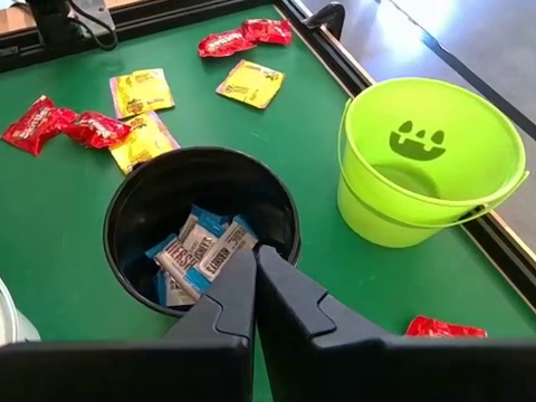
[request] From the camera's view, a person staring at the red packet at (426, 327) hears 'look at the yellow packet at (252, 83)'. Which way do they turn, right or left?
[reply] Left
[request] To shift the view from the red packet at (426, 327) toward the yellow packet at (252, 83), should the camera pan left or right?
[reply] Left
